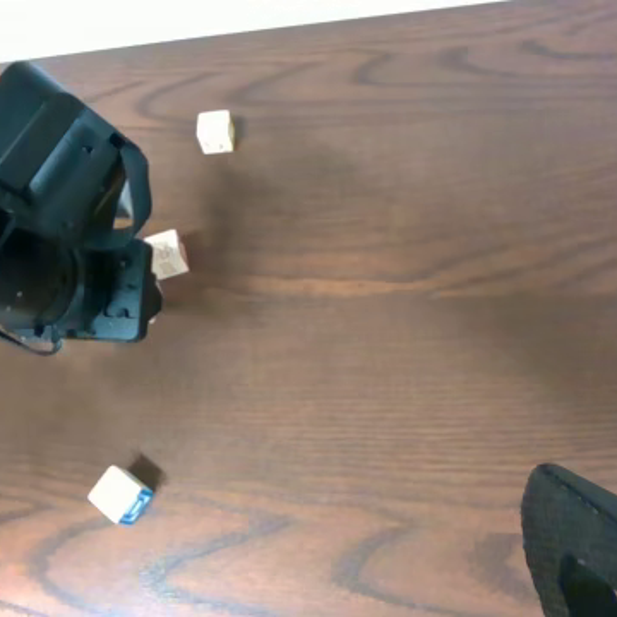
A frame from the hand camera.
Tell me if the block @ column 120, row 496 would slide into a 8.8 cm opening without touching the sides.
yes
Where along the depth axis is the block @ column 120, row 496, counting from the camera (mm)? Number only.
408
